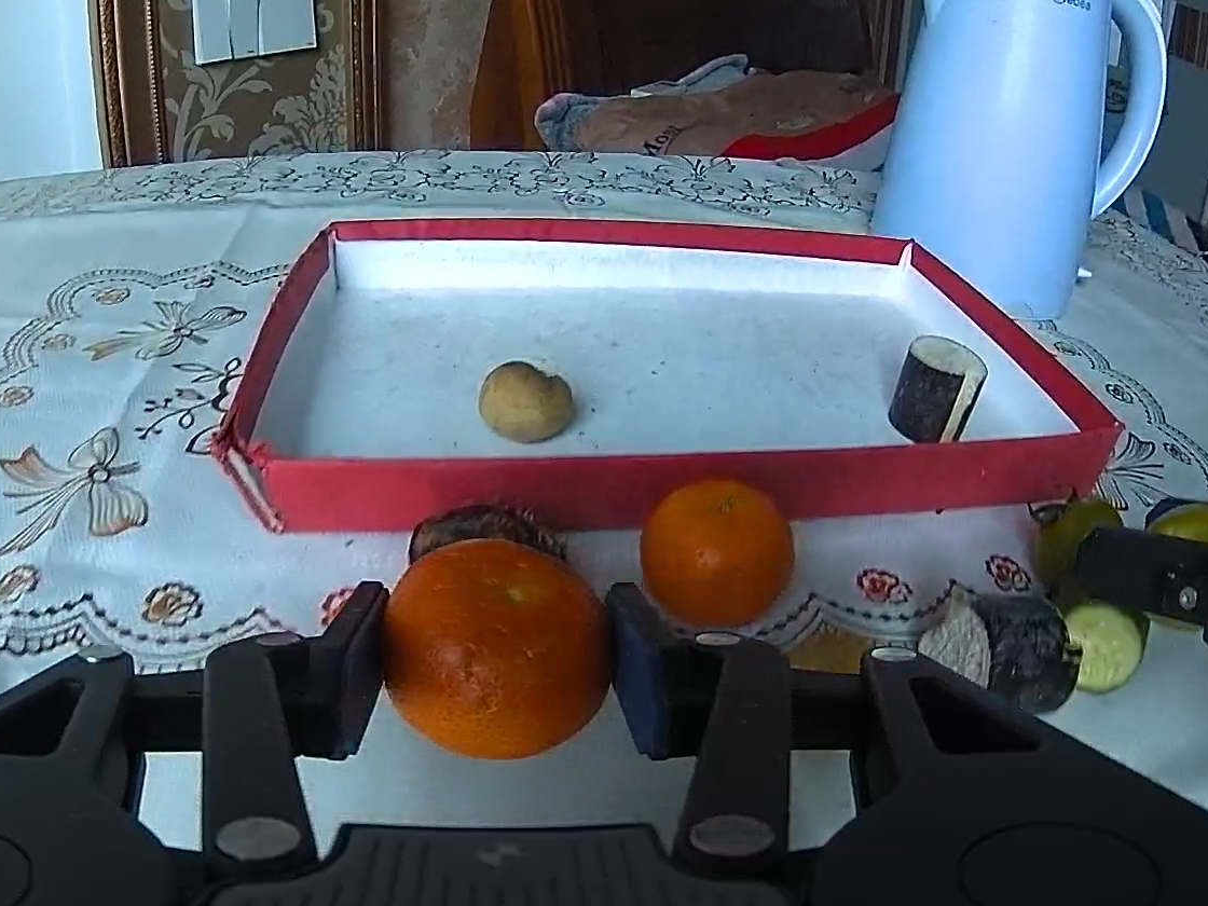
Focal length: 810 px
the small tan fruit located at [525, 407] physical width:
3.2 cm.
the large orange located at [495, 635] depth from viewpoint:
12.6 cm.
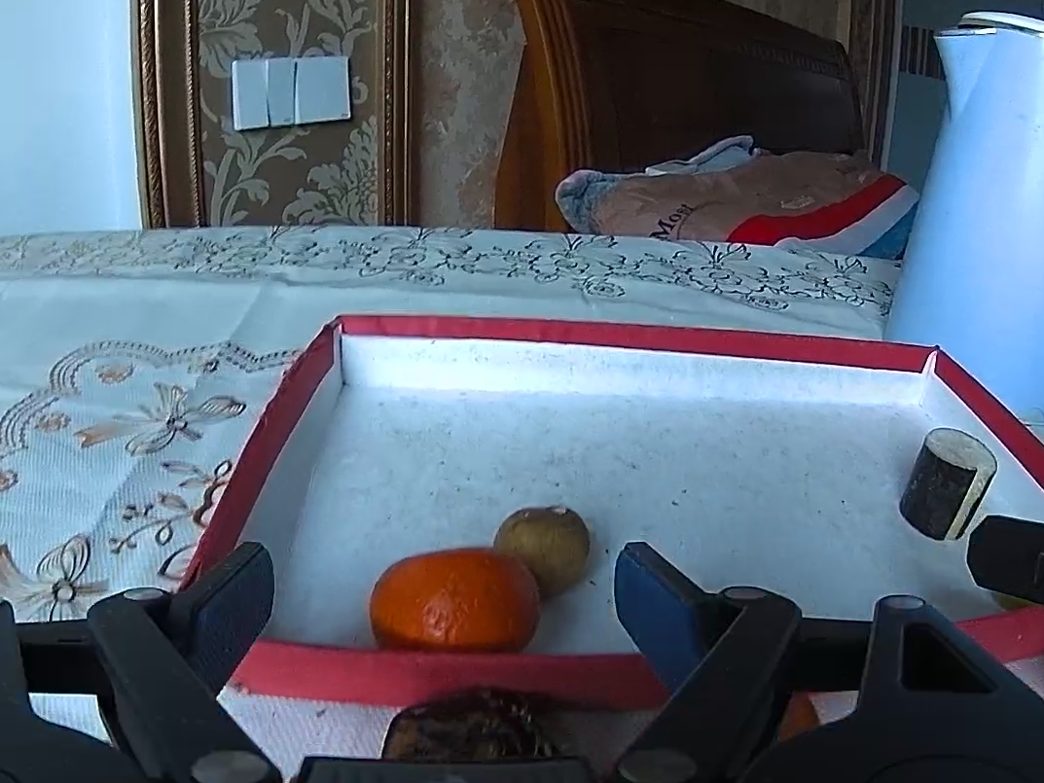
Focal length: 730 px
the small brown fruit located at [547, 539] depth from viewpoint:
21.2 cm.
